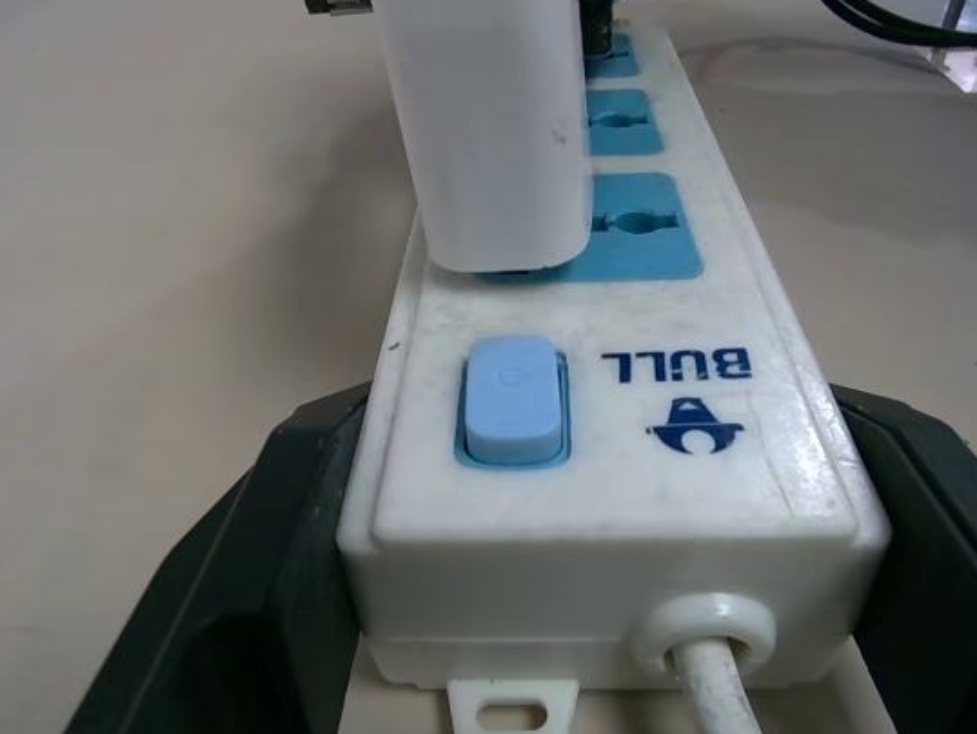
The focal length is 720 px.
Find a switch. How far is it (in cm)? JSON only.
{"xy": [514, 396], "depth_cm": 7.9}
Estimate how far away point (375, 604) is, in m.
0.076
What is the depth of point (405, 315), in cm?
9.6
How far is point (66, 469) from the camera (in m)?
0.122
